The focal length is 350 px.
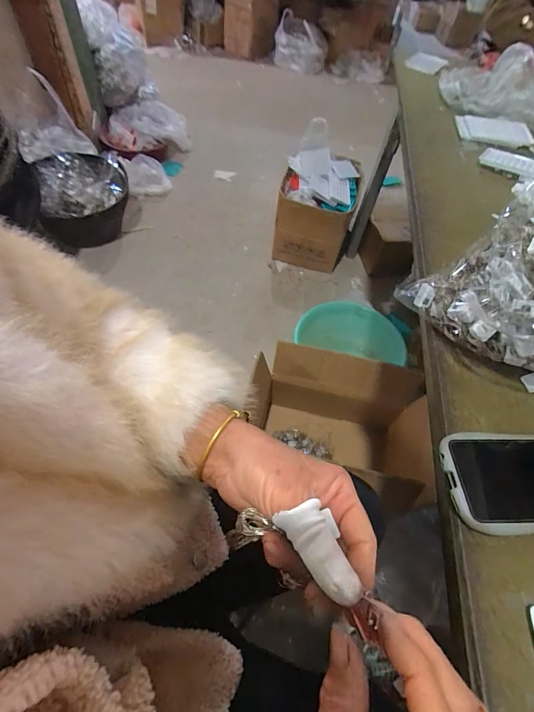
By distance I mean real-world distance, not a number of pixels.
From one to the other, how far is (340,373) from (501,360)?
546mm

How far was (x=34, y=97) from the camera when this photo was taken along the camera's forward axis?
4.585 ft

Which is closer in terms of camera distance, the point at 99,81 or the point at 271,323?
the point at 271,323

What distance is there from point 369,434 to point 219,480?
95.1 cm

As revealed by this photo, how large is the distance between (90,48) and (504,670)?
2352 millimetres

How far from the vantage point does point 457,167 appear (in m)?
0.674

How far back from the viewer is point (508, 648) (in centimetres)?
25.1

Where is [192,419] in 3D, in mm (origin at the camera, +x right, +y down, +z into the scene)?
(-55, 47, 254)

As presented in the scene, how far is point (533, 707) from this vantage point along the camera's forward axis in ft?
0.764

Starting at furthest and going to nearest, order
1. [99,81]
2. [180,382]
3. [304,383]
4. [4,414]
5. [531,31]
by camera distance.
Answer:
[99,81] → [531,31] → [304,383] → [180,382] → [4,414]

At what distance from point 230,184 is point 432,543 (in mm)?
1744

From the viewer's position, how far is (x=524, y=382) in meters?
0.384

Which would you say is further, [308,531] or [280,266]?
[280,266]

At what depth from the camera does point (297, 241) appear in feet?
4.516

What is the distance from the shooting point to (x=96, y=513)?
7.50 inches

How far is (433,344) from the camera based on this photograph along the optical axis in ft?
1.368

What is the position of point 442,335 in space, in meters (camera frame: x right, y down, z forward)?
(0.206, -0.024, 0.406)

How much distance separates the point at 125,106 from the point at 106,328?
6.612ft

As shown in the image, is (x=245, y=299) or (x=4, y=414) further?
(x=245, y=299)

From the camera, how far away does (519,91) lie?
0.782 metres

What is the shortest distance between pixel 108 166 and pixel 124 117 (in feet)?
2.247

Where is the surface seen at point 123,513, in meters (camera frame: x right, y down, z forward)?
(-0.087, 0.096, 0.209)

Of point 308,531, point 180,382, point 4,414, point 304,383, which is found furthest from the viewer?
point 304,383
